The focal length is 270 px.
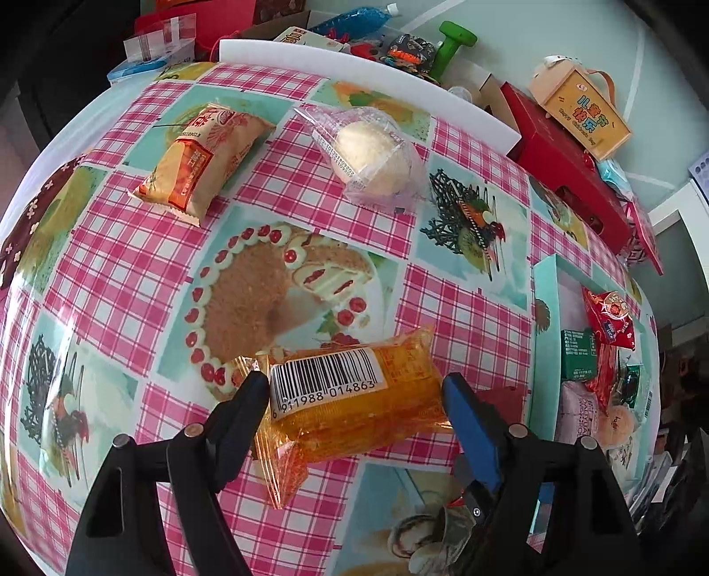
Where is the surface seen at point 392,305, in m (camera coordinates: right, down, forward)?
(0.023, 0.000, 0.162)

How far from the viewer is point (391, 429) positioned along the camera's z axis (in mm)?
111

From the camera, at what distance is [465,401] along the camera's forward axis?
0.09 metres

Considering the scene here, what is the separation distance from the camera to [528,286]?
0.21 m

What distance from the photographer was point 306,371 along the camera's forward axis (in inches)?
4.30

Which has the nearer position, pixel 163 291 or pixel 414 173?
pixel 163 291

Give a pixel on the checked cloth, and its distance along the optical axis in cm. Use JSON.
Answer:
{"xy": [465, 318], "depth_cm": 17.5}

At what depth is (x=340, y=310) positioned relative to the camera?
15.3 cm

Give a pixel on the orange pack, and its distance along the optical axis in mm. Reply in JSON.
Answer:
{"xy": [355, 399], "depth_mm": 105}

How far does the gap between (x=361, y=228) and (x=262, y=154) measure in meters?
0.10

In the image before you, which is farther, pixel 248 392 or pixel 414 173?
pixel 414 173

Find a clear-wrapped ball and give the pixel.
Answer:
(368, 154)

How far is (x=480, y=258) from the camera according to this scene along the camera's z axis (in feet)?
0.65

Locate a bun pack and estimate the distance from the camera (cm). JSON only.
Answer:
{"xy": [204, 159], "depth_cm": 12.7}

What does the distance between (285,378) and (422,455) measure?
0.09 meters

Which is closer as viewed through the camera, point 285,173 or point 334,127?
point 334,127

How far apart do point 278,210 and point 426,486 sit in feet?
0.64

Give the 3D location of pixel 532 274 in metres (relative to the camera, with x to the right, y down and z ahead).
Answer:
(0.166, -0.029, 0.212)

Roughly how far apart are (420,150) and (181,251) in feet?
0.67

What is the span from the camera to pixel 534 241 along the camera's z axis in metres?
0.22

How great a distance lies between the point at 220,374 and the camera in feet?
0.41
